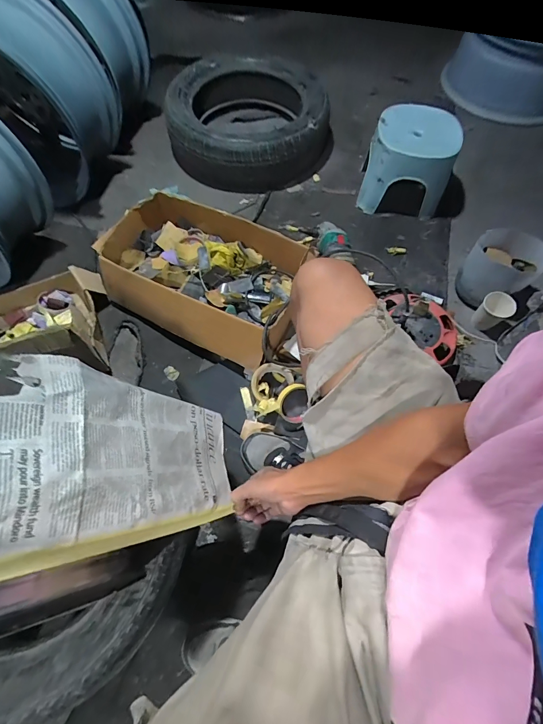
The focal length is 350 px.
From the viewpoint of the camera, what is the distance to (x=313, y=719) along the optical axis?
1.018 feet

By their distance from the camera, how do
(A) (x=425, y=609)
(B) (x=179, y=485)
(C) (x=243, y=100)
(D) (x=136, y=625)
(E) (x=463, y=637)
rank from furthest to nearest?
(C) (x=243, y=100) → (D) (x=136, y=625) → (B) (x=179, y=485) → (A) (x=425, y=609) → (E) (x=463, y=637)

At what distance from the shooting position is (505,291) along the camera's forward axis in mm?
891

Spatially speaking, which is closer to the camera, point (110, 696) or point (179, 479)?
point (179, 479)

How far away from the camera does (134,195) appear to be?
45.30 inches

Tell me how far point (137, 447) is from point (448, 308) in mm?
882

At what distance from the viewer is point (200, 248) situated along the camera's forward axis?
0.89 m

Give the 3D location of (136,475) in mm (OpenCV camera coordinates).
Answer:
(-164, 139, 431)

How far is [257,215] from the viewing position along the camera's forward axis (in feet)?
3.58

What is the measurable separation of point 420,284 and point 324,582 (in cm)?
80.2

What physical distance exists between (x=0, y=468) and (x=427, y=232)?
111.2 cm

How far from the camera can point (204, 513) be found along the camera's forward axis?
51.7cm

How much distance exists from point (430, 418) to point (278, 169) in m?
0.94

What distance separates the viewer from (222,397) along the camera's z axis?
0.89m

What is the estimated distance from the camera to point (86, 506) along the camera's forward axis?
366 mm

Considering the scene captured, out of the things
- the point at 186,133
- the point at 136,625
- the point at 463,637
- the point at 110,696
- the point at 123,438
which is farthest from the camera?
the point at 186,133

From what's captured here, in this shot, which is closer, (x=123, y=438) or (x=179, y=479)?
(x=123, y=438)

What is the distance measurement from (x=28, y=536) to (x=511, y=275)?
40.66 inches

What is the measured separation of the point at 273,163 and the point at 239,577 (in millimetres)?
1050

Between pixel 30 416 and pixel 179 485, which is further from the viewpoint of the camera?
pixel 179 485

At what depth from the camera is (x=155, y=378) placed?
2.824ft

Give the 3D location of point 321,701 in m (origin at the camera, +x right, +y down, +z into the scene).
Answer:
(0.045, 0.306, 0.319)

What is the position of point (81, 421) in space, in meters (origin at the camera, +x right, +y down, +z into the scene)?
(-0.207, 0.065, 0.385)
